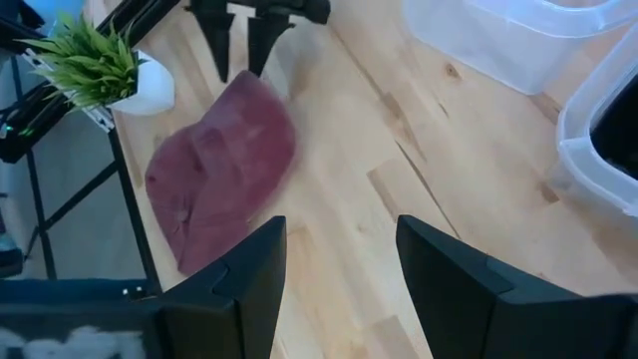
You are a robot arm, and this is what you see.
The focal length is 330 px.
The horizontal offset in the image from the tool tip to the hat at pixel <224, 171> is 12.2 centimeters left.
Ignoring sideways offset, the hat at pixel <224, 171> is ahead of the fingertips along the gripper's pointing direction by 26.9 centimeters.
